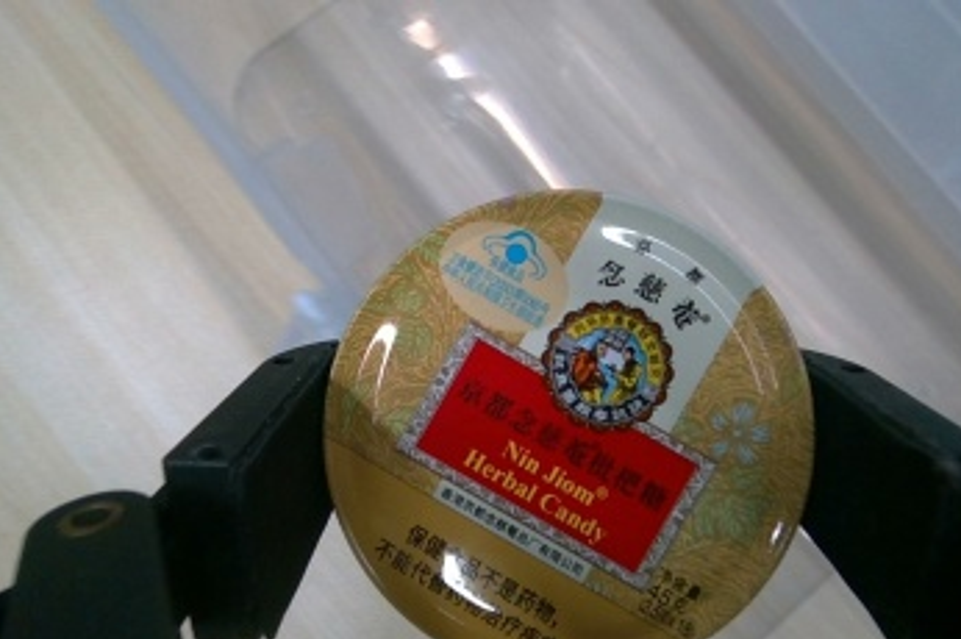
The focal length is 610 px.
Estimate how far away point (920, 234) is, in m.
0.250
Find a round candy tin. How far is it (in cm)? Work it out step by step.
Pixel: (567, 404)
Endpoints: (326, 427), (809, 427)
Span in the image = 809 - 326 = 483 px
True span ≈ 5.9 cm
Depth = focal length * true span / span in the image = 610 * 5.9 / 483 = 7.5 cm
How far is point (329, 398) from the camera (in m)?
0.075
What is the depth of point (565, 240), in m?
0.074
